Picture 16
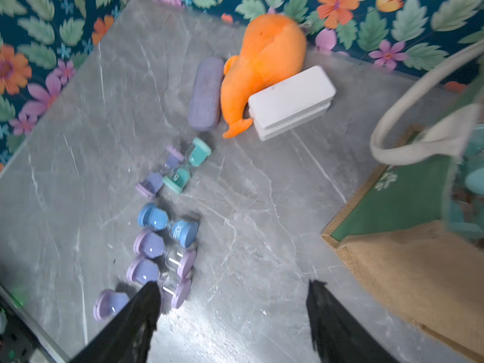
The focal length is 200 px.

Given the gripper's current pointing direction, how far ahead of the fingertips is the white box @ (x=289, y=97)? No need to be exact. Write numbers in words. thirty-two centimetres
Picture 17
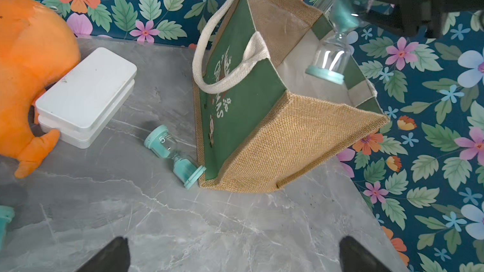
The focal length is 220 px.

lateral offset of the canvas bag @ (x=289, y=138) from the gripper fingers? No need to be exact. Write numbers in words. seven centimetres right
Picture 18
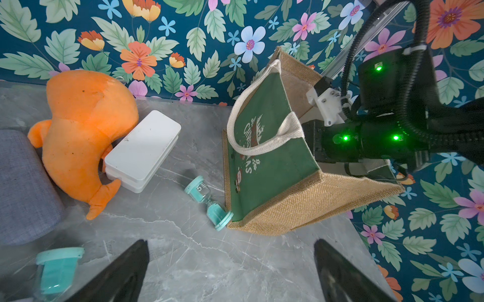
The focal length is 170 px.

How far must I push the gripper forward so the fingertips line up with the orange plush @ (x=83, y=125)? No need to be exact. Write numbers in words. eighteen centimetres
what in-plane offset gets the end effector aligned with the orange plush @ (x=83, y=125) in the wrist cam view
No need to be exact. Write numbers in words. twenty-two centimetres left, one centimetre up
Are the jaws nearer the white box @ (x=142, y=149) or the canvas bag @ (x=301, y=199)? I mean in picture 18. the canvas bag
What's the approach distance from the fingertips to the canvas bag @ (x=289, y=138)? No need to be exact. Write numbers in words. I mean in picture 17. eighteen centimetres
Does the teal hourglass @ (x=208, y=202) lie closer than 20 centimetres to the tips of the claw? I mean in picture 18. nope
